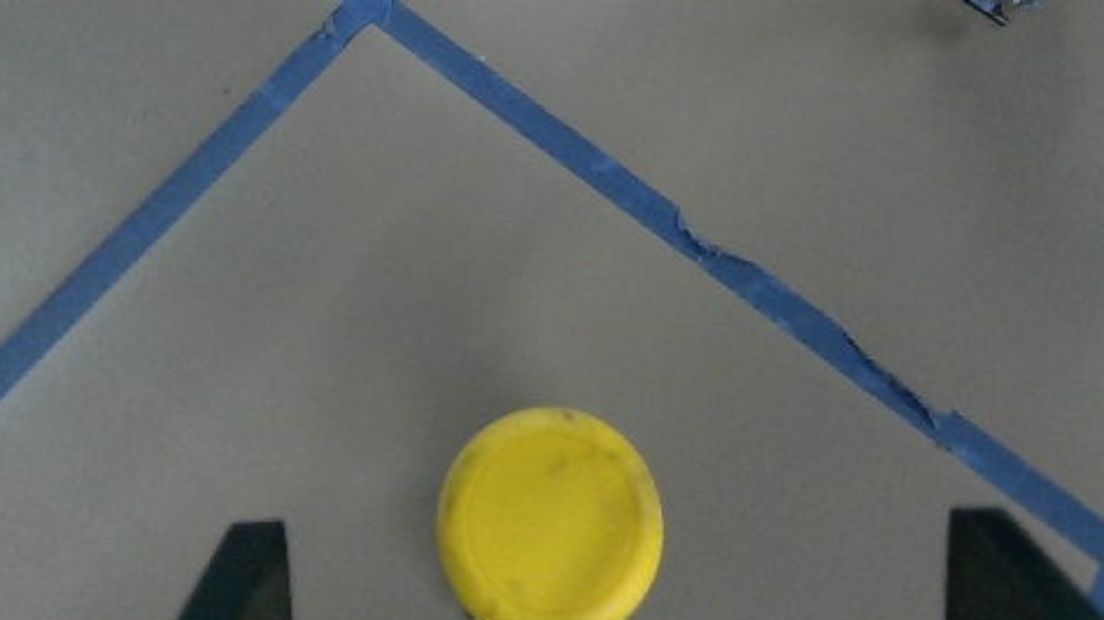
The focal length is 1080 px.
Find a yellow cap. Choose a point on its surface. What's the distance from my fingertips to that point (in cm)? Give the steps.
Where the fingertips would meet: pixel (610, 539), depth: about 16.0 cm
Yellow cap: pixel (550, 509), depth: about 18.1 cm
Ahead = object depth - fingertip depth = 18.1 - 16.0 = 2.1 cm
Right of the fingertips: about -0.8 cm
Down from the fingertips: about 0.2 cm
Straight-line distance = sqrt(ahead^2 + right^2 + down^2) = sqrt(2.1^2 + (-0.8)^2 + 0.2^2) = 2.3 cm
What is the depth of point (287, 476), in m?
0.26
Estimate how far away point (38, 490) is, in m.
0.25
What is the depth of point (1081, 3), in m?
0.31
